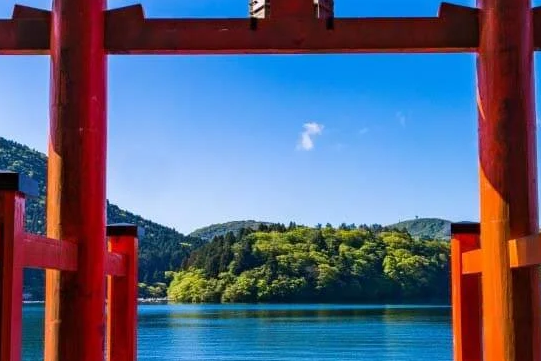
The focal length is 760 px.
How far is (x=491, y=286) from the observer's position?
25.6 ft

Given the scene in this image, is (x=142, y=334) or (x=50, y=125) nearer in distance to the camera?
(x=50, y=125)

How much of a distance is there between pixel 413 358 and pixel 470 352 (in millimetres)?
19384

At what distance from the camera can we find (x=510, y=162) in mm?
7867

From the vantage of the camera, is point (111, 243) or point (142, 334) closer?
point (111, 243)

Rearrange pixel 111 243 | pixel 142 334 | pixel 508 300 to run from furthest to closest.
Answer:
pixel 142 334, pixel 111 243, pixel 508 300

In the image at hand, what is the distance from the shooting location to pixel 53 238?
762 centimetres

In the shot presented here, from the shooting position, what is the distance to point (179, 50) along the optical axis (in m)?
8.52

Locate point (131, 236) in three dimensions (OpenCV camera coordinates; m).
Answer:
(-1.91, 0.78, 10.60)

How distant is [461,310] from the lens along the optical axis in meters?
9.72

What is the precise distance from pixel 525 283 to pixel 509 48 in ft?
8.06

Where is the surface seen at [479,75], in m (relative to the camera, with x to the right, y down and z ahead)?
(2.29, -1.14, 8.35)

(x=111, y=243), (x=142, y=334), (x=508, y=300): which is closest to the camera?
(x=508, y=300)

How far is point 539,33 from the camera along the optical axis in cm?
827

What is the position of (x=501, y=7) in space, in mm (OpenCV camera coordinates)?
(2438, -1817, 8075)

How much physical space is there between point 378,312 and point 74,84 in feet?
207

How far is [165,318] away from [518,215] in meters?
56.1

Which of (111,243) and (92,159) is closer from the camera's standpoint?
(92,159)

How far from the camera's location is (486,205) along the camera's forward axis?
26.2 ft

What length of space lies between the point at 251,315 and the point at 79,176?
56.9 metres

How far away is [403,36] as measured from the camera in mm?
8376

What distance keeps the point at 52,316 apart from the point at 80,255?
0.70 metres

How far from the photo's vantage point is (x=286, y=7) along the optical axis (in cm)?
838
